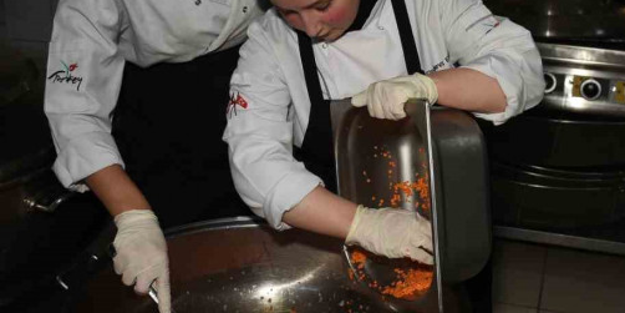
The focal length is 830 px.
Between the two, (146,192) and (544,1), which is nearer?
(146,192)

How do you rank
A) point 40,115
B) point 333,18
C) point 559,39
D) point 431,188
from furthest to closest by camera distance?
1. point 559,39
2. point 40,115
3. point 333,18
4. point 431,188

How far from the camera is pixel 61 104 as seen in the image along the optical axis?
1.37 m

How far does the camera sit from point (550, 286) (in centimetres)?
252

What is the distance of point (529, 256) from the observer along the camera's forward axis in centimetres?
268

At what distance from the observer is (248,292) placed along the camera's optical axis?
137 cm

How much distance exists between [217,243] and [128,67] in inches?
19.4

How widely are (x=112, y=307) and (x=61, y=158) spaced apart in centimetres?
27

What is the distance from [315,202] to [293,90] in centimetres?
24

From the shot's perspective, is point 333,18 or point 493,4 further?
point 493,4

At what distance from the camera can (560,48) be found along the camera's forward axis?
2.19m

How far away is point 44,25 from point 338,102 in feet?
6.60

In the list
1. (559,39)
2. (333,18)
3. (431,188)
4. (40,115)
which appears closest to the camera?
(431,188)

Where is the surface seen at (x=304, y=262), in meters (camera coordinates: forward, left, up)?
(1.35, 0.01, -0.17)

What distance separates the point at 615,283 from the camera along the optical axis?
8.32ft

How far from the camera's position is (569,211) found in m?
2.37

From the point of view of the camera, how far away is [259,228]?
1.32m

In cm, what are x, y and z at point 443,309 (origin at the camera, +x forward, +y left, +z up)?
(112, -18, -21)

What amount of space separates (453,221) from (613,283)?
1.68 metres

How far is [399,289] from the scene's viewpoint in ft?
4.08

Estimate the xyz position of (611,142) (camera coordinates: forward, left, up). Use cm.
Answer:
(225, -82, 4)

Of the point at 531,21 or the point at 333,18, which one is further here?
the point at 531,21

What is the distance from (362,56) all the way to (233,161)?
0.91 ft
